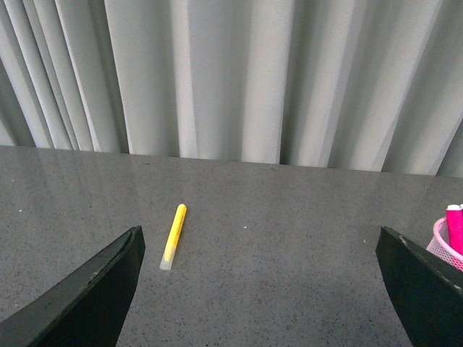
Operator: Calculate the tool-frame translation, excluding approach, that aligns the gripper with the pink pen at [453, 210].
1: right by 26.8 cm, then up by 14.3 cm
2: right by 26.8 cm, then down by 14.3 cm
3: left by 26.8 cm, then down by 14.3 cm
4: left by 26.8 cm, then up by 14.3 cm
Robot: 2
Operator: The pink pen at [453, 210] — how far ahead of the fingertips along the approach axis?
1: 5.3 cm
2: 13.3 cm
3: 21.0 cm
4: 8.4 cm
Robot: 3
